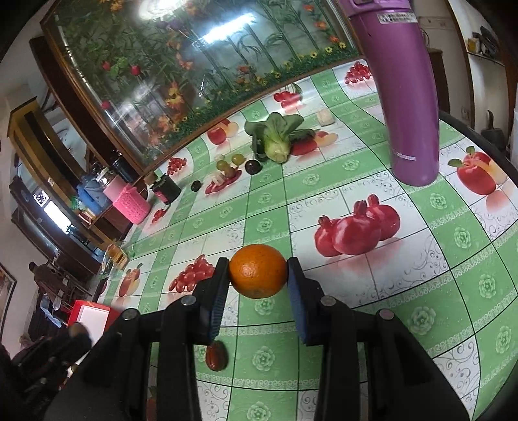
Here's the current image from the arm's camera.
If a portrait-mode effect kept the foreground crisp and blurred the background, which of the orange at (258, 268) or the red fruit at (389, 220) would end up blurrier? the red fruit
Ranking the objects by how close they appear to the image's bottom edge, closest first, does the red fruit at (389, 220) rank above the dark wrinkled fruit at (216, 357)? no
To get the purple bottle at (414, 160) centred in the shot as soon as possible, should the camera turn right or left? right
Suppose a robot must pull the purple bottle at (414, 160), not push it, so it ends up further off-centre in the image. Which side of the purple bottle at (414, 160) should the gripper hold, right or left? right
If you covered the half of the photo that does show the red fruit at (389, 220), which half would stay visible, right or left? left
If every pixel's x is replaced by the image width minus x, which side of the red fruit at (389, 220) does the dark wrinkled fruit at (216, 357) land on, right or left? right
